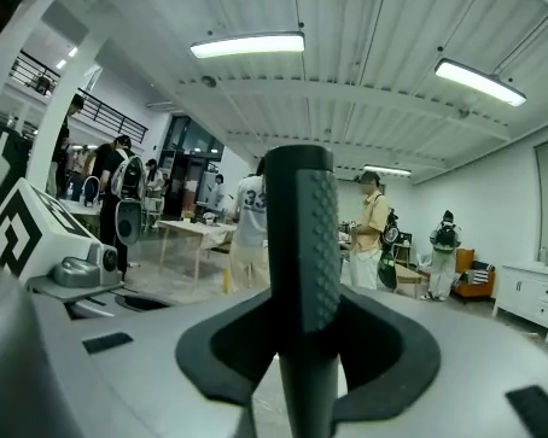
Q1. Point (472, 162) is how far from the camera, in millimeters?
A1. 2324 millimeters

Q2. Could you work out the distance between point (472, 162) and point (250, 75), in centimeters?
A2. 459.1 centimeters

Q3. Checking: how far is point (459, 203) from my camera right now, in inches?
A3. 108.9 inches

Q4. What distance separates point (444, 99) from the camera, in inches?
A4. 55.9 inches

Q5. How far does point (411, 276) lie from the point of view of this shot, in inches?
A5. 85.1 inches

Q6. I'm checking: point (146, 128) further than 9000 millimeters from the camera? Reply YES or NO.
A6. NO

